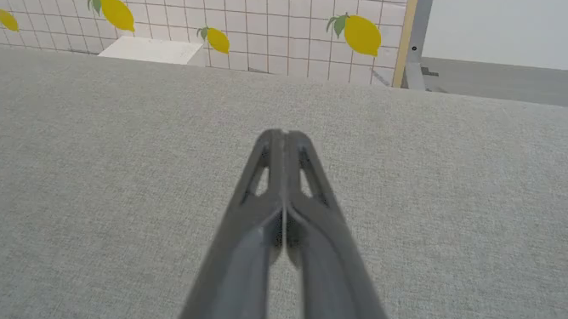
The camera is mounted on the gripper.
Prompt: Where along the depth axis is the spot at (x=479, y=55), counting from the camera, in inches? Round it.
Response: Approximately 40 inches

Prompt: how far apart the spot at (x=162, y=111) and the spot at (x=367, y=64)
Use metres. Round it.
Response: Approximately 0.64 metres

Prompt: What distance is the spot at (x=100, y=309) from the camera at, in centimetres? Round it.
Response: Approximately 23 centimetres

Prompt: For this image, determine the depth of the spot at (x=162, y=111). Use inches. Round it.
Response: Approximately 15 inches

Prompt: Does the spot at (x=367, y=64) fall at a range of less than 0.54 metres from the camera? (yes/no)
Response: No

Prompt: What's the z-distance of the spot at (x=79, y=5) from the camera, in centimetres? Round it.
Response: Approximately 97 centimetres

